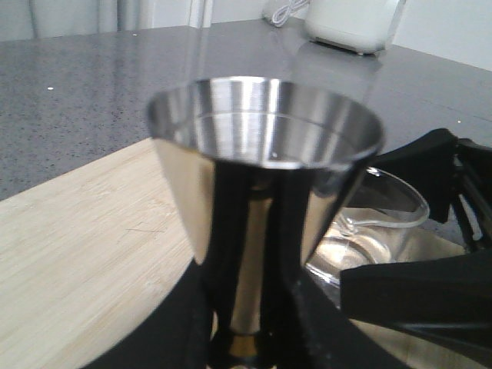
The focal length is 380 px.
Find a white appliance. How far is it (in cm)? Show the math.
Pixel: (359, 26)
Opposite edges: (306, 27), (396, 27)
Span in pixels = 396 - 306 = 90 px
True span: about 20.4 cm
Distance from the camera = focal length * true span / span in pixels = 380 * 20.4 / 90 = 86.1 cm
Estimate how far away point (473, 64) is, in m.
1.082
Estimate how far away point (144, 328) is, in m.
0.066
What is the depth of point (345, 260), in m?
0.199
